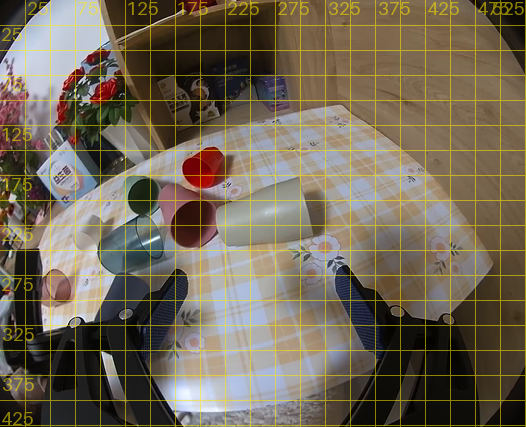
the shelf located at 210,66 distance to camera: 22.8 inches
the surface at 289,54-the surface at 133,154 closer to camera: the surface at 289,54
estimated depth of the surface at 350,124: 16.9 inches
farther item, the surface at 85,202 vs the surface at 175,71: the surface at 175,71
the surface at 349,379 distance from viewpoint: 5.3 inches
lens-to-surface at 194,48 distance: 21.8 inches
